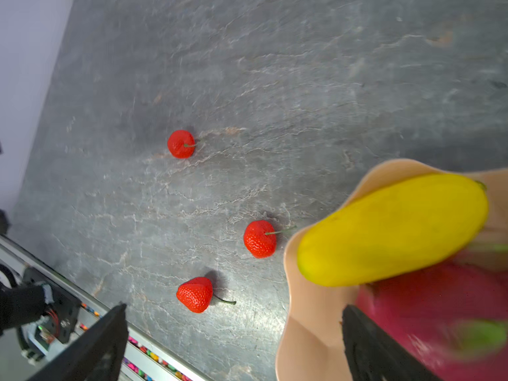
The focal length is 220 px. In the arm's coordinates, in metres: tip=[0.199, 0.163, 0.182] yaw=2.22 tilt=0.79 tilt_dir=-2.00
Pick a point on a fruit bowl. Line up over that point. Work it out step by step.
Fruit bowl: at (311, 364)
Going straight down, the gripper lands at: (287, 278)
Offset right in the picture ≈ 0.013 m
Offset up in the picture ≈ -0.065 m
Picture right, in the arm's axes = (cos(yaw), sin(yaw)) = (cos(2.22), sin(2.22)) = (-0.605, 0.797)
Picture up, in the arm's axes = (-sin(yaw), cos(yaw)) = (-0.797, -0.605)
Move = offset right × picture right + offset up × picture up = 0.013 × (-0.605, 0.797) + (-0.065) × (-0.797, -0.605) = (0.044, 0.050) m
Target = tip + move = (0.199, 0.163) + (0.044, 0.050) = (0.243, 0.213) m
Distance to move = √(0.044² + 0.050²) = 0.067 m
Already lined up (within 0.02 m)? 0.067 ≥ 0.02, so no
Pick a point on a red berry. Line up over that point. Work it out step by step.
Red berry: at (181, 138)
Going straight down, the gripper lands at: (287, 278)
Offset right in the picture ≈ -0.147 m
Offset up in the picture ≈ 0.164 m
Picture right, in the arm's axes = (cos(yaw), sin(yaw)) = (cos(2.22), sin(2.22)) = (-0.605, 0.797)
Picture up, in the arm's axes = (-sin(yaw), cos(yaw)) = (-0.797, -0.605)
Move = offset right × picture right + offset up × picture up = -0.147 × (-0.605, 0.797) + 0.164 × (-0.797, -0.605) = (-0.042, -0.216) m
Target = tip + move = (0.199, 0.163) + (-0.042, -0.216) = (0.157, -0.053) m
Distance to move = √((-0.042)² + (-0.216)²) = 0.220 m
Already lined up (within 0.02 m)? 0.220 ≥ 0.02, so no
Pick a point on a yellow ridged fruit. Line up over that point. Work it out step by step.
Yellow ridged fruit: at (403, 228)
Going straight down, the gripper lands at: (287, 278)
Offset right in the picture ≈ 0.081 m
Offset up in the picture ≈ 0.037 m
Picture right, in the arm's axes = (cos(yaw), sin(yaw)) = (cos(2.22), sin(2.22)) = (-0.605, 0.797)
Picture up, in the arm's axes = (-sin(yaw), cos(yaw)) = (-0.797, -0.605)
Move = offset right × picture right + offset up × picture up = 0.081 × (-0.605, 0.797) + 0.037 × (-0.797, -0.605) = (-0.078, 0.042) m
Target = tip + move = (0.199, 0.163) + (-0.078, 0.042) = (0.121, 0.205) m
Distance to move = √((-0.078)² + 0.042²) = 0.089 m
Already lined up (within 0.02 m)? 0.089 ≥ 0.02, so no
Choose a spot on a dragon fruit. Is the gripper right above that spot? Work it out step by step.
Dragon fruit: at (465, 316)
Going straight down, the gripper lands at: (287, 278)
Offset right in the picture ≈ 0.104 m
Offset up in the picture ≈ -0.010 m
Picture right, in the arm's axes = (cos(yaw), sin(yaw)) = (cos(2.22), sin(2.22)) = (-0.605, 0.797)
Picture up, in the arm's axes = (-sin(yaw), cos(yaw)) = (-0.797, -0.605)
Move = offset right × picture right + offset up × picture up = 0.104 × (-0.605, 0.797) + (-0.010) × (-0.797, -0.605) = (-0.055, 0.089) m
Target = tip + move = (0.199, 0.163) + (-0.055, 0.089) = (0.144, 0.252) m
Distance to move = √((-0.055)² + 0.089²) = 0.105 m
Lined up (within 0.02 m)? 0.105 ≥ 0.02, so no
